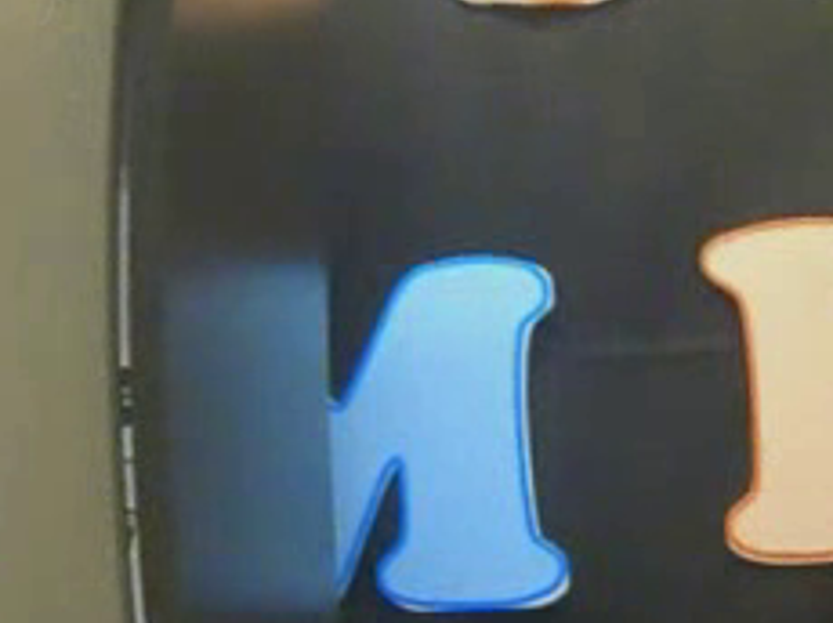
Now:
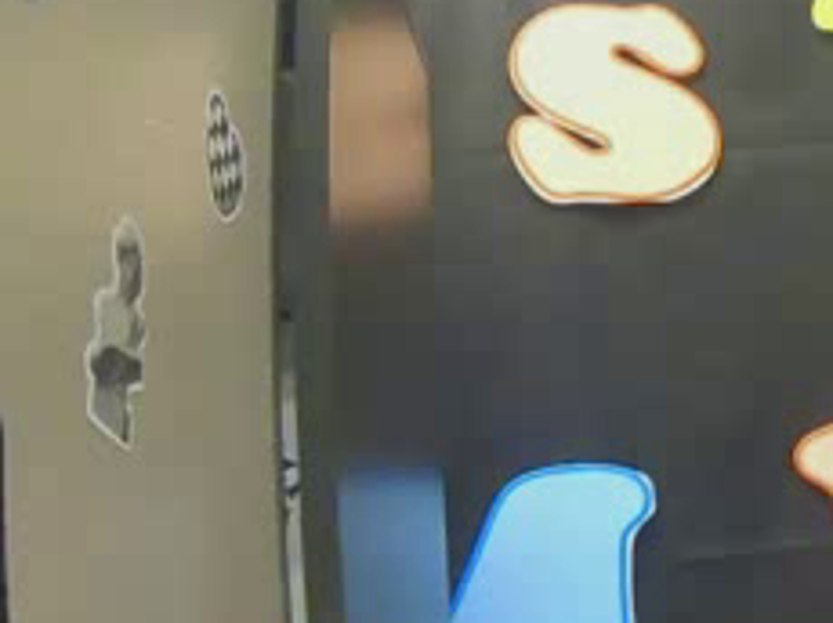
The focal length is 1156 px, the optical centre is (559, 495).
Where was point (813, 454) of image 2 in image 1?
[718, 258]
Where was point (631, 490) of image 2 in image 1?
[530, 285]
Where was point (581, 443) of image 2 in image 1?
[481, 237]
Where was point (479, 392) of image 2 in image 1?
[375, 183]
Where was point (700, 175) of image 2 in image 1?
out of view
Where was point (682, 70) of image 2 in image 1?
out of view
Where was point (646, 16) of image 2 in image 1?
out of view
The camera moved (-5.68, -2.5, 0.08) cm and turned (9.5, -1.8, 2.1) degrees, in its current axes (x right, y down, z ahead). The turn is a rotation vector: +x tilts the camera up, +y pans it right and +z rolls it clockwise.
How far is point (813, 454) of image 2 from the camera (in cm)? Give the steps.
Same point in image 1: (718, 258)
Lens distortion: too large to triangulate
Depth by eye ≈ 95.3 cm
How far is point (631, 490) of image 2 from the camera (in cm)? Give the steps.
Same point in image 1: (530, 285)
Lens distortion: too large to triangulate
Depth by eye ≈ 95.5 cm
